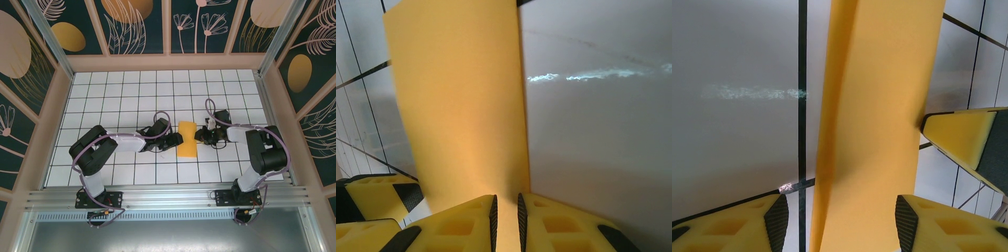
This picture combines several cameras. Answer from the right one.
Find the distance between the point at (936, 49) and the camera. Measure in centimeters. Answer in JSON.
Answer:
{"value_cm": 15.5}
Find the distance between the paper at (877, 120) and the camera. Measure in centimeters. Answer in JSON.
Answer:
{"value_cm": 12.5}
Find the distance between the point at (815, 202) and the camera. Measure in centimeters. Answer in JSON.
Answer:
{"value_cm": 10.7}
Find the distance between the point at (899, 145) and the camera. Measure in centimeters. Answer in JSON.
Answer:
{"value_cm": 14.4}
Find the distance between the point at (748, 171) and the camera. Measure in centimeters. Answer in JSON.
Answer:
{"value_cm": 8.1}
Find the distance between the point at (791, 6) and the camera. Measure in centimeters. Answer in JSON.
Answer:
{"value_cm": 8.1}
